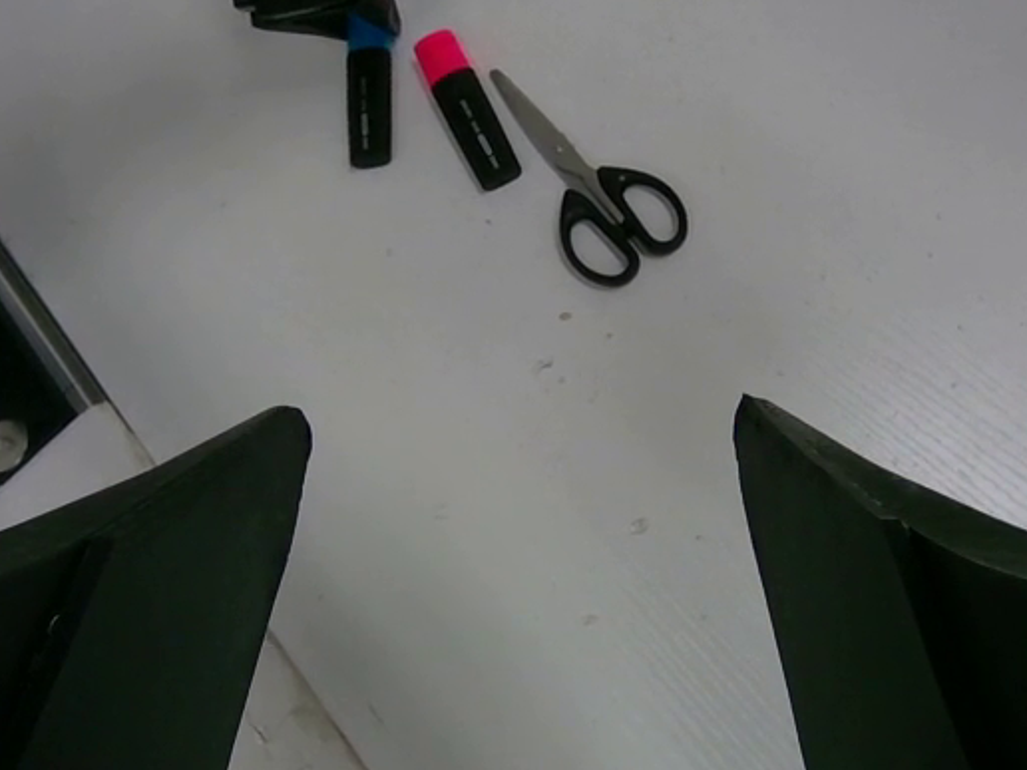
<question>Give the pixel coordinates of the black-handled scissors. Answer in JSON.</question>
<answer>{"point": [604, 205]}</answer>
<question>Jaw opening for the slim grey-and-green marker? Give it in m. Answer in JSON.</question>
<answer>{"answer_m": null}</answer>
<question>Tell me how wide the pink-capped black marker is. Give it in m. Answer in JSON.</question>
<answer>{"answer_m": 0.026}</answer>
